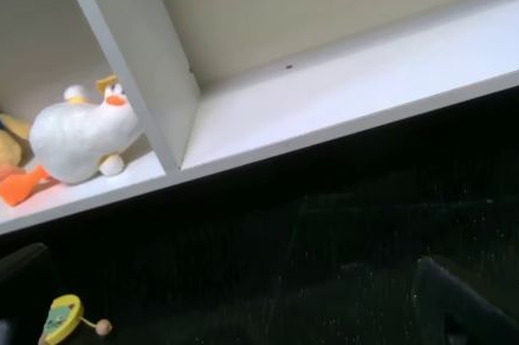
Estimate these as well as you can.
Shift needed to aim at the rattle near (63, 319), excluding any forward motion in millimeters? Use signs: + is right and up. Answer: -152, -218
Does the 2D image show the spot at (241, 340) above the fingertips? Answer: no
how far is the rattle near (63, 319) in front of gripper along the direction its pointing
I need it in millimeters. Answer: 137
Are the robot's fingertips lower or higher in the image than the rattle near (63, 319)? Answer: higher
